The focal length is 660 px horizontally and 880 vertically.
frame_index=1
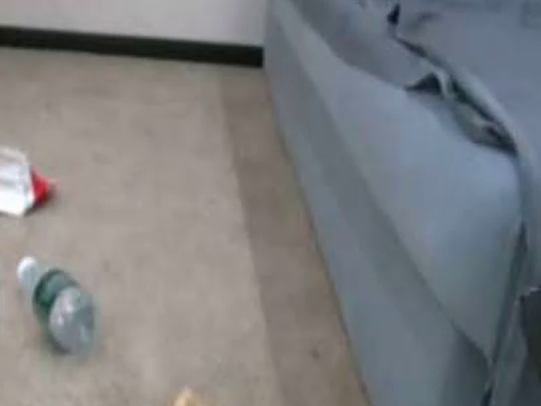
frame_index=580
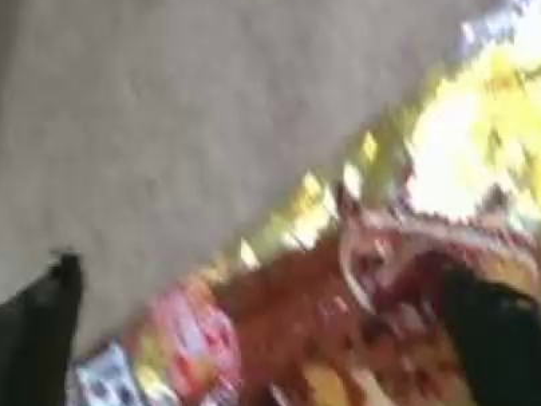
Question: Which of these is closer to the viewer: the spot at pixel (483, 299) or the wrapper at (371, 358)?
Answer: spot at pixel (483, 299)

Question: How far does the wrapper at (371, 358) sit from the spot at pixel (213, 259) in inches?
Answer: 2.4

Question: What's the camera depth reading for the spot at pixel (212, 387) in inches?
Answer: 6.9

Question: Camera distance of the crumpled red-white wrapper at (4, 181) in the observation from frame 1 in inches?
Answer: 42.5

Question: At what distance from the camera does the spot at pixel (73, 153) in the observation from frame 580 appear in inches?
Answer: 9.5

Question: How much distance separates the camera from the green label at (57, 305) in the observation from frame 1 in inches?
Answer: 30.5

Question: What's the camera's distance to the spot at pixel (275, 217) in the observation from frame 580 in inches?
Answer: 7.1

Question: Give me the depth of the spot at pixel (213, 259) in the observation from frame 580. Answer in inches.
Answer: 7.7

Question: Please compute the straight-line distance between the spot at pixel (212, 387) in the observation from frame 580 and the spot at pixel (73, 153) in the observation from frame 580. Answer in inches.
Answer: 4.1

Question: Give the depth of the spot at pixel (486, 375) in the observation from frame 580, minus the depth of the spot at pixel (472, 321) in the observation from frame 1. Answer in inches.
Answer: -17.2

